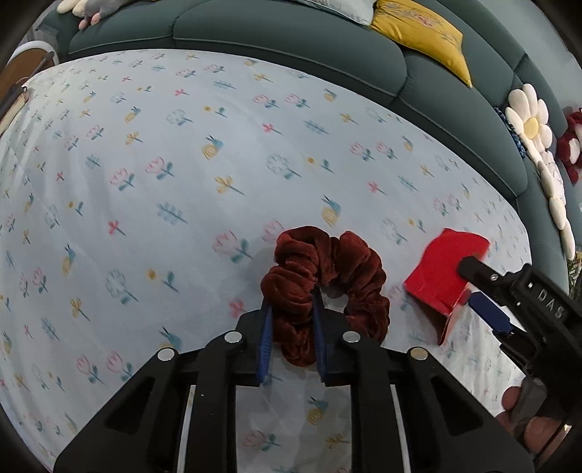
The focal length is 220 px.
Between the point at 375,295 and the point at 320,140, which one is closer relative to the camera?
the point at 375,295

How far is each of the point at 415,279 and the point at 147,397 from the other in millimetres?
176

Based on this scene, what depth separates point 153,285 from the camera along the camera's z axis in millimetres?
111

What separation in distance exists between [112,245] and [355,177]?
18.4 centimetres

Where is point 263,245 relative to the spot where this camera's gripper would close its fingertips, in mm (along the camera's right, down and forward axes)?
(-17, -29, 5)

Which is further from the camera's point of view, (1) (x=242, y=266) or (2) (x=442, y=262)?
(2) (x=442, y=262)

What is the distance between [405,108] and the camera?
1.650 ft

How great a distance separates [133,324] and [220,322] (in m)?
0.056

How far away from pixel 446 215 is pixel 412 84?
1.660 ft

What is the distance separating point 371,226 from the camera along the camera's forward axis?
6.24 inches

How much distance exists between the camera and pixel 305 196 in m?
0.153

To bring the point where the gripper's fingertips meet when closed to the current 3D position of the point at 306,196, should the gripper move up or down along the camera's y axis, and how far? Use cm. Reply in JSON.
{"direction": "up", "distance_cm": 6.2}

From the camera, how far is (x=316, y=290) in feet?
0.381

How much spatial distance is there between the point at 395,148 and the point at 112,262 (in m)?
0.257

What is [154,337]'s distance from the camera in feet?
0.334

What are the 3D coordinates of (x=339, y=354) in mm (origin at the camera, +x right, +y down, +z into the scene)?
(17, 42, 72)

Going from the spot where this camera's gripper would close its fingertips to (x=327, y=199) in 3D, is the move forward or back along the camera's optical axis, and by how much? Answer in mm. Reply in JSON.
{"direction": "forward", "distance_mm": 26}

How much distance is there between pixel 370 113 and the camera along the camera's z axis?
0.672 ft

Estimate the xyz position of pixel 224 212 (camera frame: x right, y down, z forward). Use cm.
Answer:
(-4.2, -1.5, 13.6)

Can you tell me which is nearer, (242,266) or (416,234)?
(242,266)

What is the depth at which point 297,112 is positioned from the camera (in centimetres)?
17.9

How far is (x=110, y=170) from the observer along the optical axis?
123 millimetres

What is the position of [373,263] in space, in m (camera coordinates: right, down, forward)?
(0.045, 0.015, 0.119)

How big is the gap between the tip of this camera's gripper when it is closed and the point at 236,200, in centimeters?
6.8

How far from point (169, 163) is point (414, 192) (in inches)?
8.10
